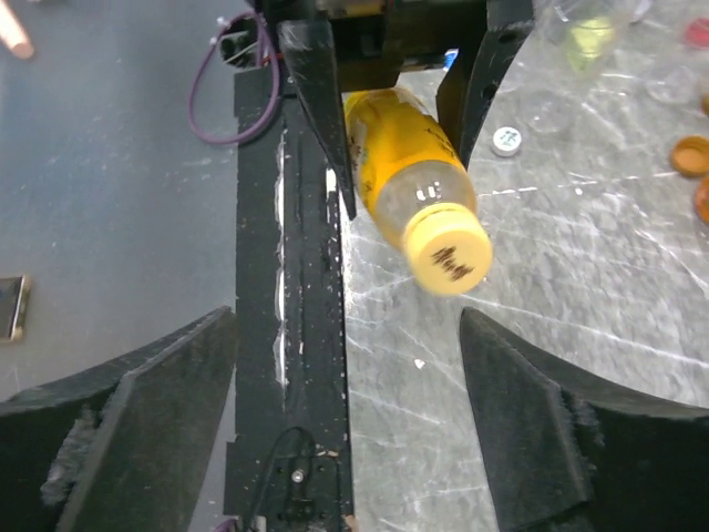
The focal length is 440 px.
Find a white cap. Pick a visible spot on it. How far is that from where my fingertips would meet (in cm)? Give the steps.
Where the fingertips would meet: at (347, 317), depth ≈ 14.9 cm
White cap: at (506, 137), depth ≈ 46.9 cm
Forward = object depth - fingertip depth = 46.9 - 14.9 = 32.0 cm
Right of the fingertips ≈ 16.1 cm
Down from the fingertips ≈ -15.4 cm
Distance = √(forward² + right² + down²) = √(32.0² + 16.1² + (-15.4)²) = 39.0 cm
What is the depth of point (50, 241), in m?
0.534
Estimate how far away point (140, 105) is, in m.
0.569
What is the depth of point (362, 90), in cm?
24.5
